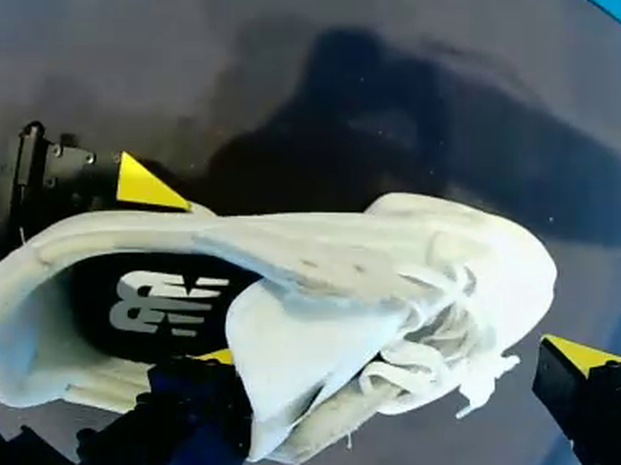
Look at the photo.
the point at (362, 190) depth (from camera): 8 inches
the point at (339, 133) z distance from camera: 8 inches
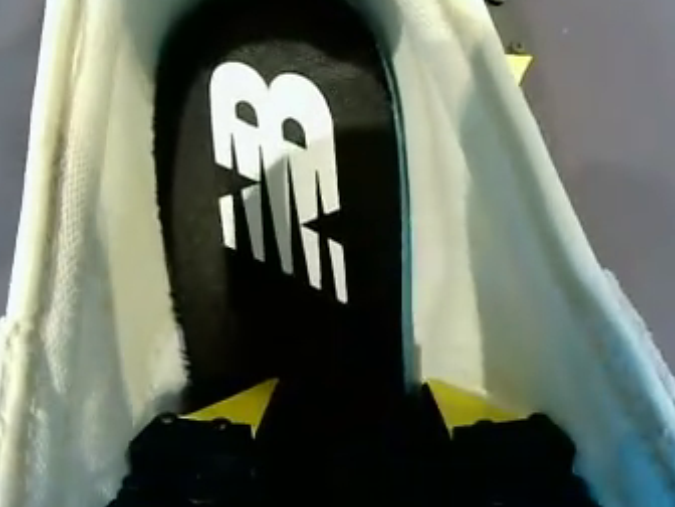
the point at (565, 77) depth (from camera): 5 inches
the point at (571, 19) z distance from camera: 5 inches
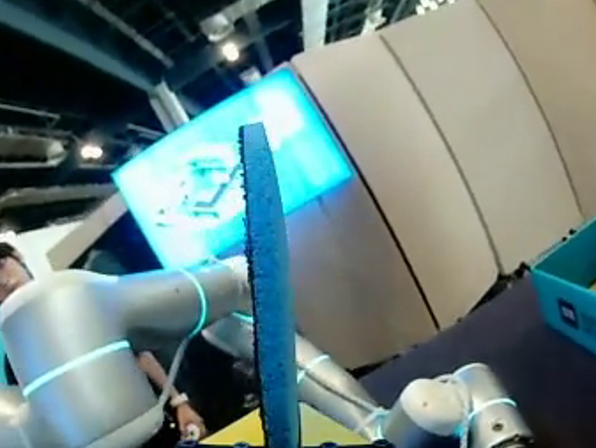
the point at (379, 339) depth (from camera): 81 inches
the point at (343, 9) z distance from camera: 217 inches
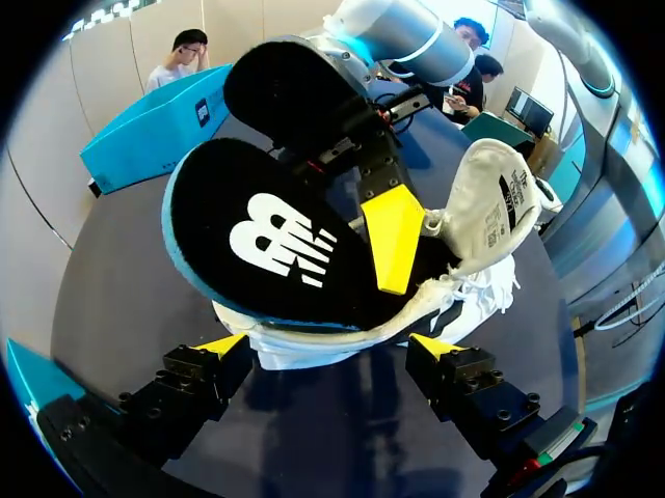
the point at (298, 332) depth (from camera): 4 inches
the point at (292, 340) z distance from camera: 4 inches
